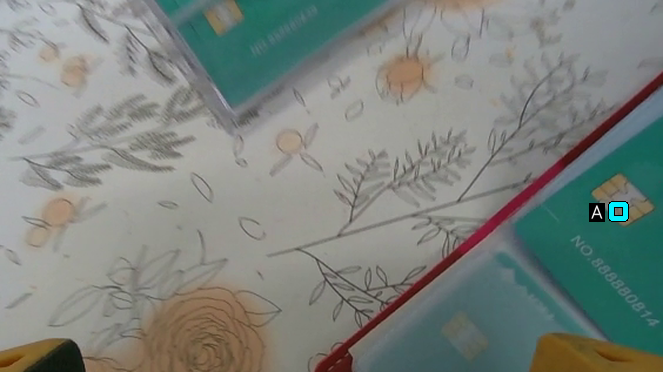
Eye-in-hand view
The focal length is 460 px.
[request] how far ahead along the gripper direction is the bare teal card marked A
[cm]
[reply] Roughly 3 centimeters.
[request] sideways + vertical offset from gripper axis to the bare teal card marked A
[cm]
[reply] Just 8 centimeters right and 2 centimeters up.
